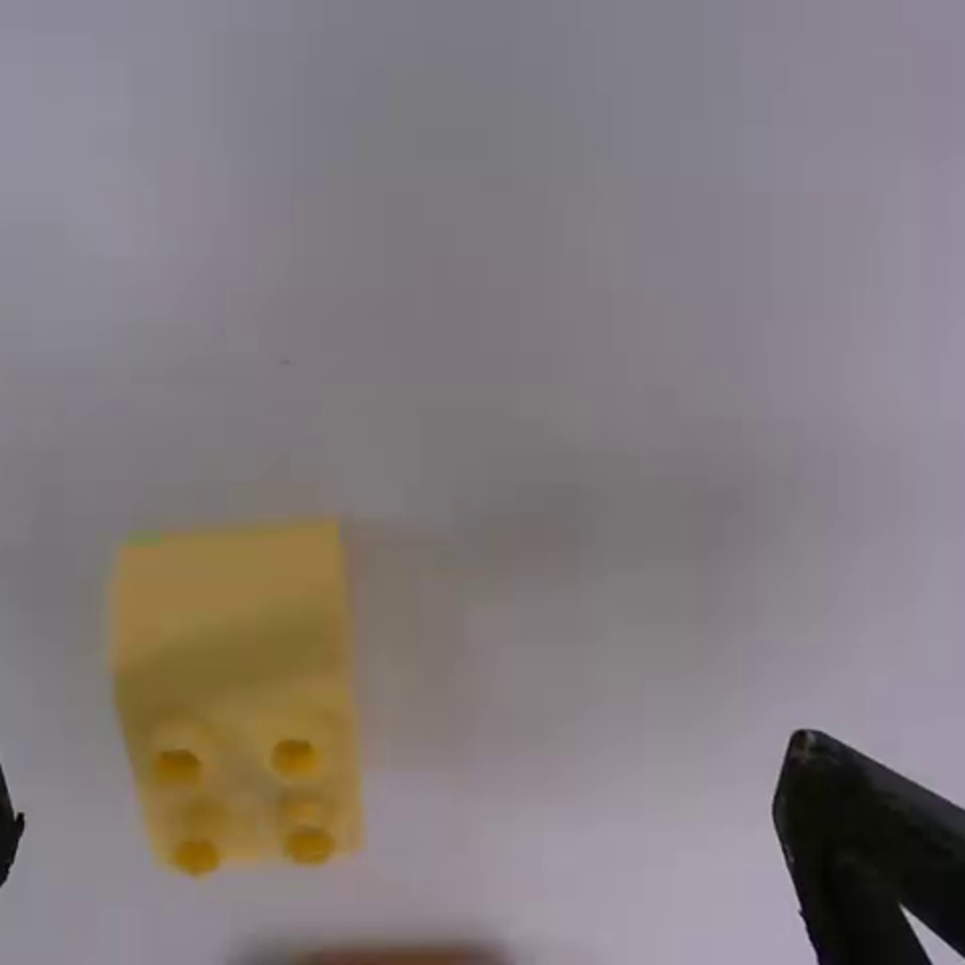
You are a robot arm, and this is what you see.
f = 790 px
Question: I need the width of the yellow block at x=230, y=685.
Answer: For the yellow block at x=230, y=685, the width is 3.0 cm.

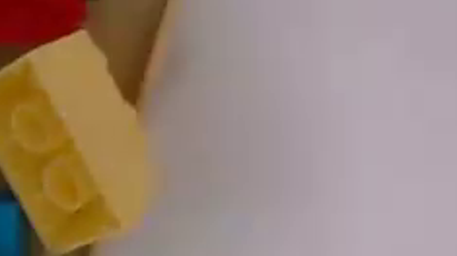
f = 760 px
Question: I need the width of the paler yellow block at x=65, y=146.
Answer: For the paler yellow block at x=65, y=146, the width is 3.8 cm.

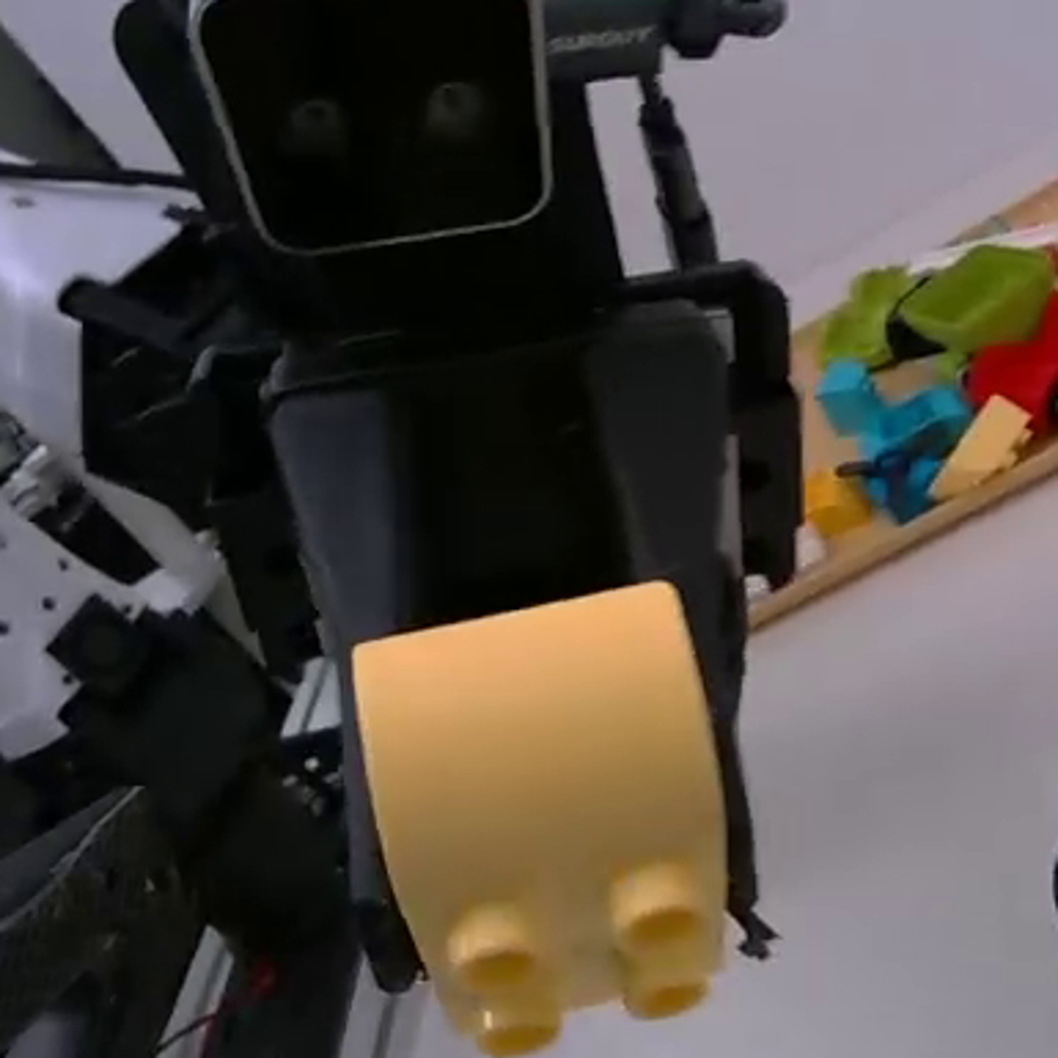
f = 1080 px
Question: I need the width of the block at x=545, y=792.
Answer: For the block at x=545, y=792, the width is 3.3 cm.

